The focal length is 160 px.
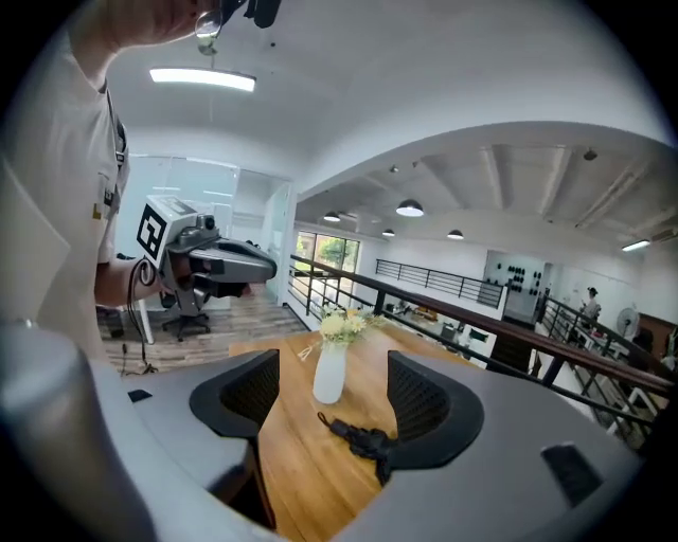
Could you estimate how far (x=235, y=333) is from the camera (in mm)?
1836

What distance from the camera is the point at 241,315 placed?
2.304 meters

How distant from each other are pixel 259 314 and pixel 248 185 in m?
2.223

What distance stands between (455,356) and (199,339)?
248.4cm

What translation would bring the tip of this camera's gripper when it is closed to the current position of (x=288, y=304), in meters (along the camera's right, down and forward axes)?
(-0.921, 0.599, 2.853)

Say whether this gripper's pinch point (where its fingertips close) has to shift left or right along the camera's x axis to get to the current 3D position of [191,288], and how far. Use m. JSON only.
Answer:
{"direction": "left", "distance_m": 0.192}

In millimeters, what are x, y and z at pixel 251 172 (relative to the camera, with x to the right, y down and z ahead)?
(-1408, -1620, 2217)

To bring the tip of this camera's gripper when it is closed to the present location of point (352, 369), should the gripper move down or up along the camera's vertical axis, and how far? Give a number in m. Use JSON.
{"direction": "down", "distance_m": 0.362}

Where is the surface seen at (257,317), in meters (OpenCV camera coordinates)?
(-1.281, 0.757, 2.388)

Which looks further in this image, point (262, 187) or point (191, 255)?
point (262, 187)

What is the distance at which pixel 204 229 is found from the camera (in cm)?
18.4

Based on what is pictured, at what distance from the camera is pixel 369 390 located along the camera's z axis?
50.6 centimetres

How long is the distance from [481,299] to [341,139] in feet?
22.022

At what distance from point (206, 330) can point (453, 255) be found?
7646 mm

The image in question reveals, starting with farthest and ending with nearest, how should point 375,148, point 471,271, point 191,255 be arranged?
point 471,271 → point 375,148 → point 191,255

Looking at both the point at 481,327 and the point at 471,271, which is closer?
the point at 481,327

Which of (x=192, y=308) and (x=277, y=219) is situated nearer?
(x=192, y=308)

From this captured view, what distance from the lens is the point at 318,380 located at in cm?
43.9

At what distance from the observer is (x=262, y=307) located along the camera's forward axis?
2.745 m

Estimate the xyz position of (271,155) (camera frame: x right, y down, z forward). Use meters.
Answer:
(-1.131, -1.992, 2.310)

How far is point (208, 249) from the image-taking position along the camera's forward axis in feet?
0.569

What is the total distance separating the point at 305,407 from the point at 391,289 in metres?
1.046

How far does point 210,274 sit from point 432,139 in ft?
4.894

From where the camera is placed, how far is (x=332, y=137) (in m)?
2.011

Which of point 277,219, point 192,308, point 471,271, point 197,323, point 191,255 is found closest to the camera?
point 191,255

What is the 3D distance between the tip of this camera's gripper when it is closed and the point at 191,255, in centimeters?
19.0

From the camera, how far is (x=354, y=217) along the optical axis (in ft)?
17.986
